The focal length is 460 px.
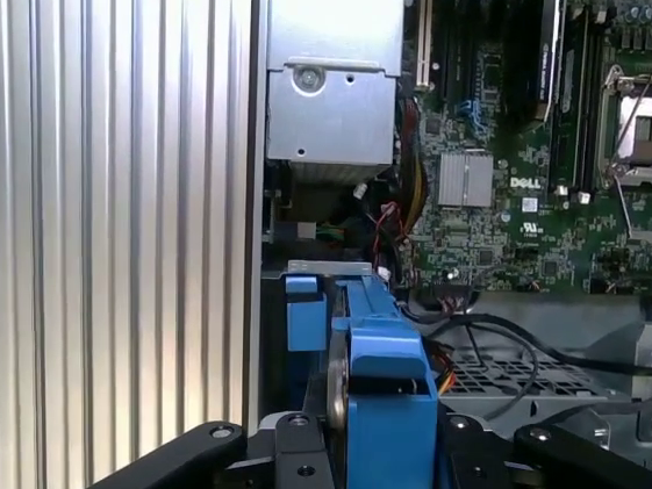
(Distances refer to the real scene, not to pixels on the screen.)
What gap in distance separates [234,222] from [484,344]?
9.56 inches

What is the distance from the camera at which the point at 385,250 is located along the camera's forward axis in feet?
1.10

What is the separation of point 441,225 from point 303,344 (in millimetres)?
188

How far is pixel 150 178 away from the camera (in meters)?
0.39

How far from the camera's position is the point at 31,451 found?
401 mm

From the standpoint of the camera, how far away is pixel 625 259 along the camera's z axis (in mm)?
386

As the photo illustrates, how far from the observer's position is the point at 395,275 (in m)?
0.34

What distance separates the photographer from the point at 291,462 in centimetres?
9.5

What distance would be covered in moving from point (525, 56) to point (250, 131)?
0.753ft

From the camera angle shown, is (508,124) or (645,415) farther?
(508,124)

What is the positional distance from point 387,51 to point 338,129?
45mm

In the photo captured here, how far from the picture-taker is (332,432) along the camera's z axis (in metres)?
0.12

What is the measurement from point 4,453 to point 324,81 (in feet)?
1.39

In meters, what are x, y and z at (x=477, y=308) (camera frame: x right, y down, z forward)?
(0.132, 0.056, 0.397)

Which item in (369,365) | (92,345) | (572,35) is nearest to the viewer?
(369,365)

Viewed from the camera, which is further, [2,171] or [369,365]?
[2,171]

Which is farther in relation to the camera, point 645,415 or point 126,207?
point 126,207

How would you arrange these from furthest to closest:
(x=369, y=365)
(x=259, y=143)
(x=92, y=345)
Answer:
(x=92, y=345), (x=259, y=143), (x=369, y=365)

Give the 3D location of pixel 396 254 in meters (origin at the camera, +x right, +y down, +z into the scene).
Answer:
(0.049, 0.007, 0.317)

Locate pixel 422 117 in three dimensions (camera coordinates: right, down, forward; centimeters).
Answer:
(7.9, -10.3, 37.6)

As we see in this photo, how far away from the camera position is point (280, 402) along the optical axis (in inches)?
9.98

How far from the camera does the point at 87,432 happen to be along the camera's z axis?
0.40 meters

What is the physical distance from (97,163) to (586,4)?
0.42m
